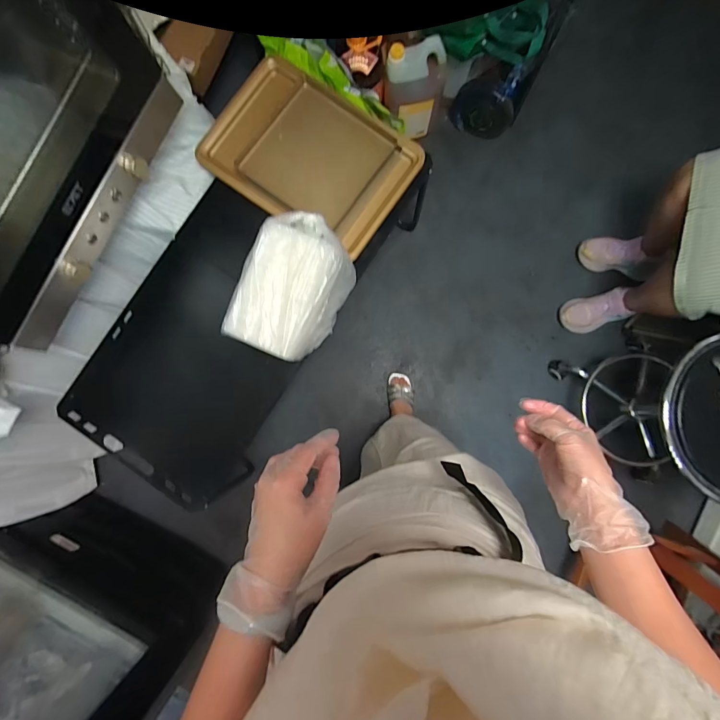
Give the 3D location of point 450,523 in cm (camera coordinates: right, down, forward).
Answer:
(9.2, 16.8, 38.8)

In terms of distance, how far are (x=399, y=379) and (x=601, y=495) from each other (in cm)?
99.7

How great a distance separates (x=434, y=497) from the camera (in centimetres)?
43.8

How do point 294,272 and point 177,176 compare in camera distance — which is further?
point 177,176

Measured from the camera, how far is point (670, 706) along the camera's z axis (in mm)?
154

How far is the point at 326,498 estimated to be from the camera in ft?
1.090

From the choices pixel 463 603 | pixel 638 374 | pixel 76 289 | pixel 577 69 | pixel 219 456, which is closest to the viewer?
pixel 463 603

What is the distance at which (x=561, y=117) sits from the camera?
4.721 feet

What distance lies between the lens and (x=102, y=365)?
3.137ft

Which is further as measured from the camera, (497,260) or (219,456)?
(497,260)

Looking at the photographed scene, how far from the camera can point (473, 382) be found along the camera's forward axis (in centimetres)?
135.4

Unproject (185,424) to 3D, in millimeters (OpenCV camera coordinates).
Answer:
(-438, 161, 947)

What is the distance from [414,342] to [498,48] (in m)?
0.943

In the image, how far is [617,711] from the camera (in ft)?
0.516

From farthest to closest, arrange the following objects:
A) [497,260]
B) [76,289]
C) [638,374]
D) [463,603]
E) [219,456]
[497,260] → [638,374] → [219,456] → [76,289] → [463,603]

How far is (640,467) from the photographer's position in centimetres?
126.2

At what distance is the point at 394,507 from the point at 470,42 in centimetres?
138.5

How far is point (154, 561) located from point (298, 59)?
5.028 feet

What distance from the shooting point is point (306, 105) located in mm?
948

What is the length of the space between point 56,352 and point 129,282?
0.239 m

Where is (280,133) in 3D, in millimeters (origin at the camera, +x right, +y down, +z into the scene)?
(-199, -564, 943)

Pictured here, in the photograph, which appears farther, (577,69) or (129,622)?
(577,69)

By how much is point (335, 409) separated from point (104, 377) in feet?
2.273
